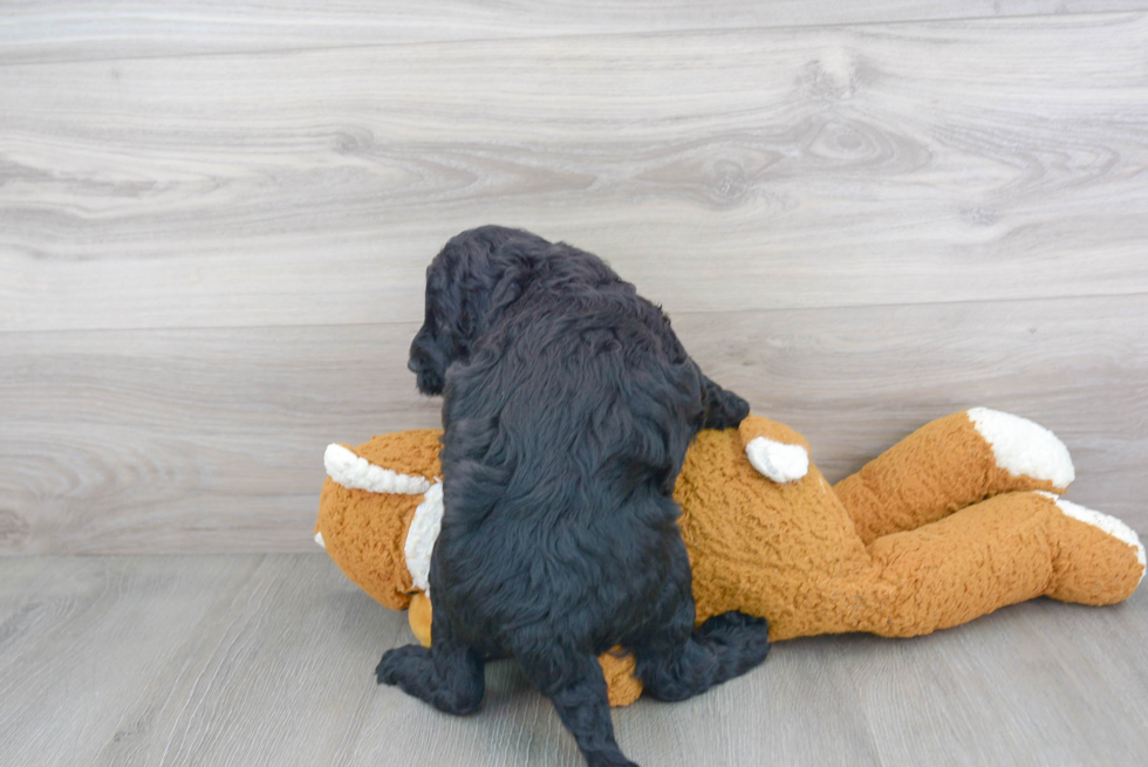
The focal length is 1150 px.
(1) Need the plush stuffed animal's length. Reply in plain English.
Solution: Tip to tip, the plush stuffed animal measures about 600 millimetres.
